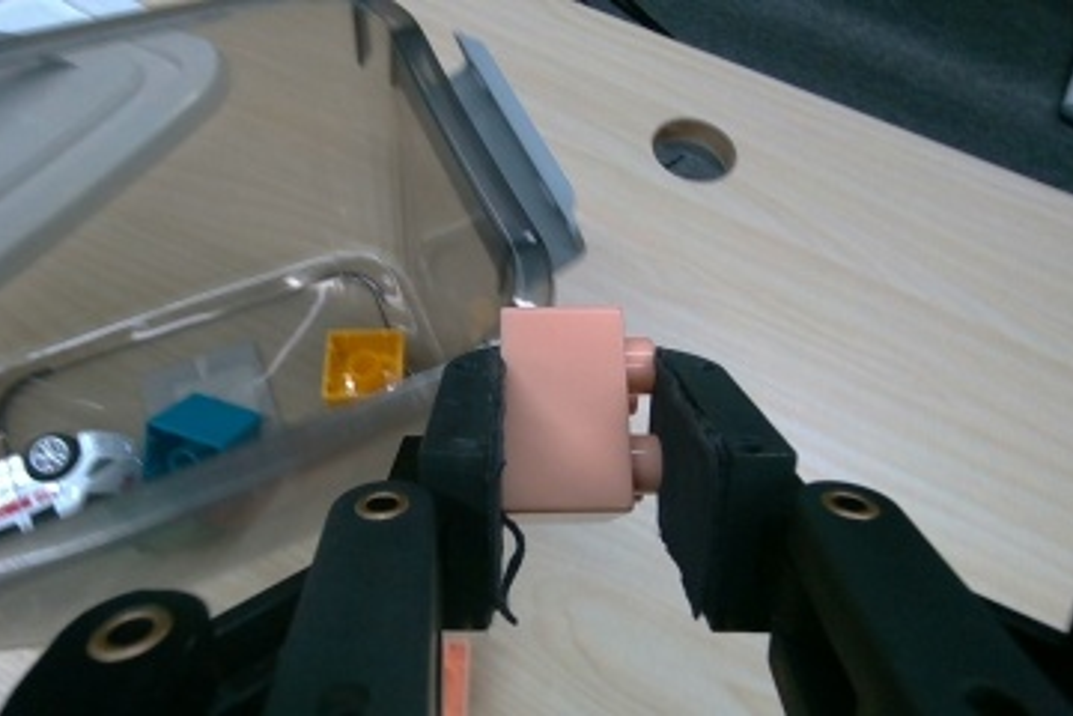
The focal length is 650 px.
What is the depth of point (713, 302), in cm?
32.8
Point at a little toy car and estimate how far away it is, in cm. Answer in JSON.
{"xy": [19, 481], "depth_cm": 22.1}
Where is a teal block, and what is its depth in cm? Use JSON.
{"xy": [201, 431], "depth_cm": 24.9}
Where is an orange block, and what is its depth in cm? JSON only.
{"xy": [362, 365], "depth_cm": 27.7}
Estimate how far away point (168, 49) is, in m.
0.211
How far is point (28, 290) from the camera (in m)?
0.302
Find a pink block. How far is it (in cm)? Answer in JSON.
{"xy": [567, 410], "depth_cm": 10.3}
